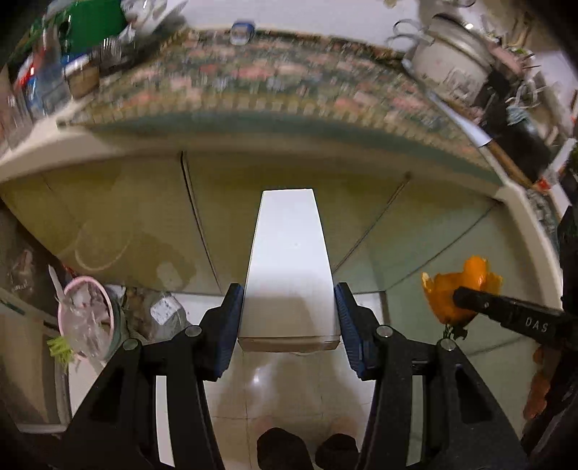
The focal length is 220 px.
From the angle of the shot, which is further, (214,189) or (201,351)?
(214,189)

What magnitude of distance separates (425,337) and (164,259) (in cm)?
83.6

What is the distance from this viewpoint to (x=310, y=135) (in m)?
0.215

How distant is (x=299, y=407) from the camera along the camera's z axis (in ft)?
2.101

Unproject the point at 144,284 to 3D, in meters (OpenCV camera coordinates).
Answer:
(-0.542, 0.192, 0.684)

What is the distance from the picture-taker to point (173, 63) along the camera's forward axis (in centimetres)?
28.1

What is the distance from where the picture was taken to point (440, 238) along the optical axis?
498 mm

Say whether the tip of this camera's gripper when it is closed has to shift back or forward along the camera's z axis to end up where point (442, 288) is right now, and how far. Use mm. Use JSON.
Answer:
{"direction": "forward", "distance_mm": 40}

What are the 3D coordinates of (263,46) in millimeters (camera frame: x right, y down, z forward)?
(-65, -460, 401)

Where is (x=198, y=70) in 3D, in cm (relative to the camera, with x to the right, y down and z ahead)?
(-14.1, -25.2, 25.5)

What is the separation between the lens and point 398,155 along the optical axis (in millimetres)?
238

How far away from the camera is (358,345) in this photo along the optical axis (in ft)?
0.237

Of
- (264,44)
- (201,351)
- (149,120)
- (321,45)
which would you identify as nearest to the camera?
(201,351)

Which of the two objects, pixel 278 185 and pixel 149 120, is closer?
pixel 149 120

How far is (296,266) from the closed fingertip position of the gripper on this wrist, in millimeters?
19

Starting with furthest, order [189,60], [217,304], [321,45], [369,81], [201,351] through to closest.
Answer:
1. [217,304]
2. [321,45]
3. [369,81]
4. [189,60]
5. [201,351]

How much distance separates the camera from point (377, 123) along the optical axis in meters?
0.229

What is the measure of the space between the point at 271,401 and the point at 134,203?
767 millimetres

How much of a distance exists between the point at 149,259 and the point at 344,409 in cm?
87.0

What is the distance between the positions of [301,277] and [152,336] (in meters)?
0.796

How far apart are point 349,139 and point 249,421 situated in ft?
2.921

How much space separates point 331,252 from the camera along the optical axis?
515 mm

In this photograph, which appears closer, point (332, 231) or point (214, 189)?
point (214, 189)

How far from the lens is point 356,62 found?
451mm

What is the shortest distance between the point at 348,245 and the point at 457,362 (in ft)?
1.464

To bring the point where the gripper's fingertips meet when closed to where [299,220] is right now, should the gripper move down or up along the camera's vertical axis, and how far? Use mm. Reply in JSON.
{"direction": "up", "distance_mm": 43}

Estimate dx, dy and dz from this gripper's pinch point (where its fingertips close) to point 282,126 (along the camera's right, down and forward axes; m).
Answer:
(-0.007, -0.142, 0.075)
